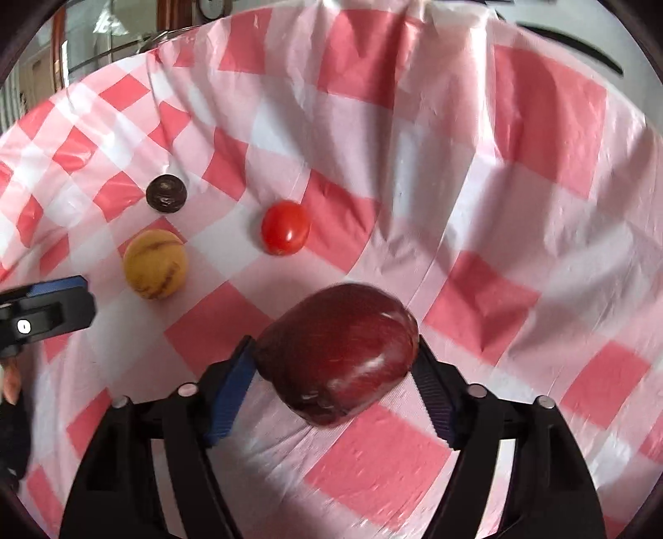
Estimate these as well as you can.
<question>Point to the dark red apple, then give the depth in inches. Not visible? Then just say 'can't see it'.</question>
<answer><338, 356>, 3 inches</answer>
<question>please estimate depth for the spot at <424, 314>
I need it in inches. No need to be exact. Answer in a sentence.</question>
<answer>The spot at <424, 314> sits 6 inches from the camera.</answer>
<question>Is the spot at <138, 218> located more distant from the camera compared to the spot at <262, 412>? Reply YES or NO.</question>
<answer>YES</answer>
